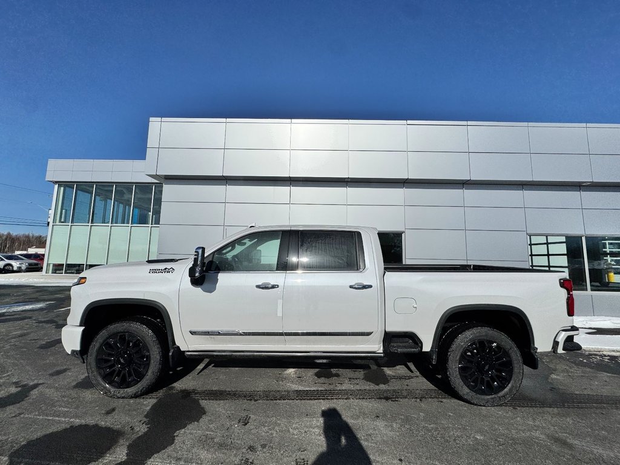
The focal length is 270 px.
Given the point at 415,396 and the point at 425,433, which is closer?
the point at 425,433

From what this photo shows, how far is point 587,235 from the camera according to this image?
903 cm

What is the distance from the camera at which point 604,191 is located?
908cm

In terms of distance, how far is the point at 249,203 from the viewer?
368 inches

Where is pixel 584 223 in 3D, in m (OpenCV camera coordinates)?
(9.09, -0.31, 9.07)

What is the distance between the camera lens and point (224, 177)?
9172mm

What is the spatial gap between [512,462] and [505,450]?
0.52 feet

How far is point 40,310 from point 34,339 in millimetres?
3626

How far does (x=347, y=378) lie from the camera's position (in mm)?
4027

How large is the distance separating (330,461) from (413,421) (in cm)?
111

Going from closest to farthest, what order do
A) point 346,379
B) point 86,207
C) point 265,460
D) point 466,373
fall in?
point 265,460 → point 466,373 → point 346,379 → point 86,207

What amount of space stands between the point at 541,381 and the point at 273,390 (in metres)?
3.94

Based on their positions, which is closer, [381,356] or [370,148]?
[381,356]

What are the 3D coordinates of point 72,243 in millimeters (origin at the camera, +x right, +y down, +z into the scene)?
(-16026, 715, 18484)

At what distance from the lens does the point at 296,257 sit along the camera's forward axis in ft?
11.7

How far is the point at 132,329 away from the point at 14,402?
5.12 ft

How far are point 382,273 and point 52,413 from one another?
162 inches

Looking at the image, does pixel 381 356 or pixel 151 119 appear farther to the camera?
pixel 151 119

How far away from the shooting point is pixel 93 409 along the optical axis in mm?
3141

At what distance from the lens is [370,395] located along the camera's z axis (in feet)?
11.5

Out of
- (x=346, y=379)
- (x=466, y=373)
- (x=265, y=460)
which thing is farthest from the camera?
(x=346, y=379)

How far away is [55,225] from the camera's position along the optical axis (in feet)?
61.4

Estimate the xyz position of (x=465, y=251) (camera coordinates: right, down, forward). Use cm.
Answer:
(511, 63, 902)
